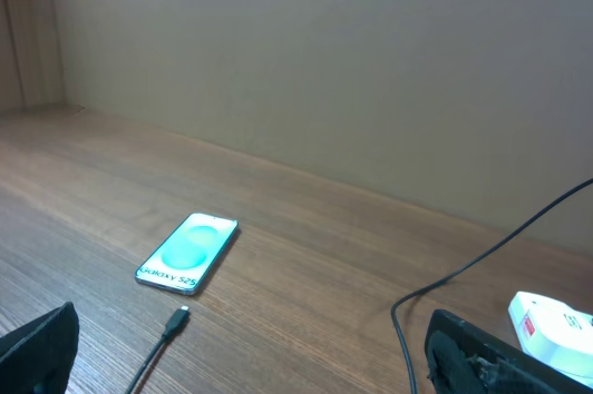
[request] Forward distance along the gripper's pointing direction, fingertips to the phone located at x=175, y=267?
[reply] 9.6 inches
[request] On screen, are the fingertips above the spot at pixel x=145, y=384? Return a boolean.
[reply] true
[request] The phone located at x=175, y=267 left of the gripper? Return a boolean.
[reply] true
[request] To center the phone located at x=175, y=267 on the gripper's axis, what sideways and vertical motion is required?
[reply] 3.3 inches to the left / 6.2 inches down
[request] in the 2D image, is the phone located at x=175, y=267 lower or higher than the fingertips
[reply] higher
